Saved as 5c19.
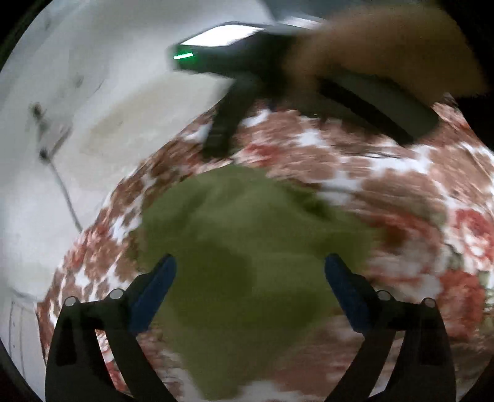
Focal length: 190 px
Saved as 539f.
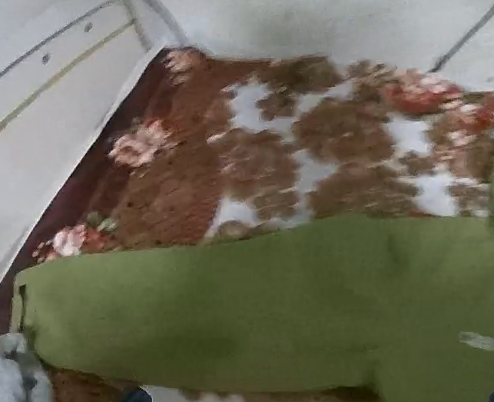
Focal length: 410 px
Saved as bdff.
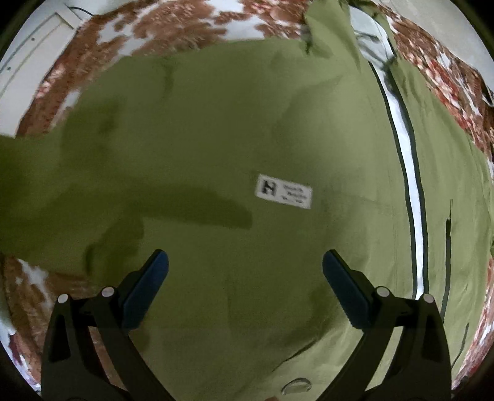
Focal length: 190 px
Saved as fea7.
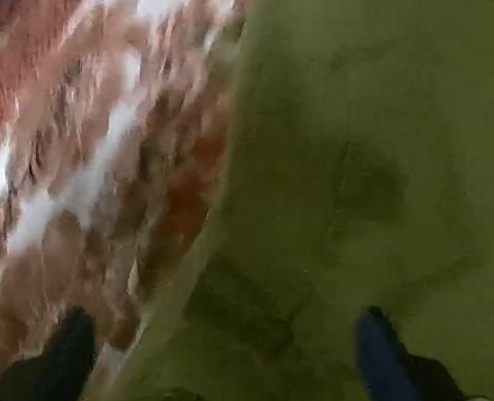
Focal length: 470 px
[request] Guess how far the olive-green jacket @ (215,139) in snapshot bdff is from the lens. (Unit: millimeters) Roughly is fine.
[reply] 164 millimetres
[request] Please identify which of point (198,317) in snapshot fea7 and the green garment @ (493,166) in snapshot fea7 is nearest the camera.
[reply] the green garment @ (493,166) in snapshot fea7
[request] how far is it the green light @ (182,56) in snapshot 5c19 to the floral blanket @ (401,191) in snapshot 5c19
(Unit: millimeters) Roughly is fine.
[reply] 403 millimetres
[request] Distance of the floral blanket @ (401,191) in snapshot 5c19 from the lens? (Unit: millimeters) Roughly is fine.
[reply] 282 millimetres
